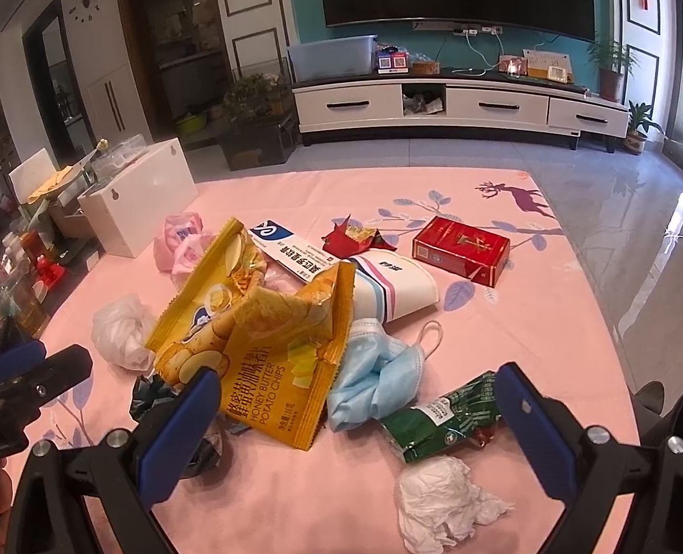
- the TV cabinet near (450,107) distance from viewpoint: 1.58 m
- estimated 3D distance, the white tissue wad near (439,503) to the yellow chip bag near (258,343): 0.14 m
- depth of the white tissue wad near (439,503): 0.14 m
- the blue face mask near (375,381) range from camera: 0.19 m
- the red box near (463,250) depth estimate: 0.31 m
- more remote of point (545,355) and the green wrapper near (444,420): point (545,355)
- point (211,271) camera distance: 0.22 m
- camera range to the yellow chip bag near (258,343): 0.19 m
